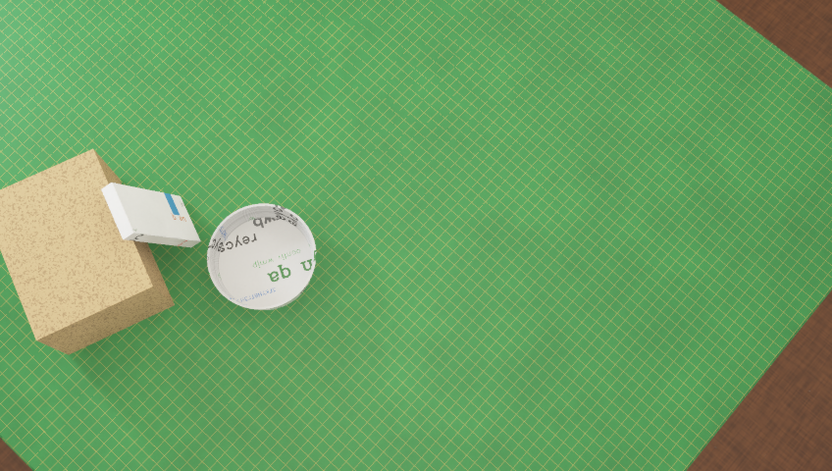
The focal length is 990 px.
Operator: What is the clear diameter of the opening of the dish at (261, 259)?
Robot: roughly 8.7 cm
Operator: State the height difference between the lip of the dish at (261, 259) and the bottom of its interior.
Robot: roughly 2.3 cm
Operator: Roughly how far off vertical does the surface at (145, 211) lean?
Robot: roughly 23°
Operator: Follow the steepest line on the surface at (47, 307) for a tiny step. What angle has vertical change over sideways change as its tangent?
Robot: roughly 0°
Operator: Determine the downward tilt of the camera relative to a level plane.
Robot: roughly 75°
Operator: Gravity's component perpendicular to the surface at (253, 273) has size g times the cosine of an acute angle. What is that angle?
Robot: roughly 0°
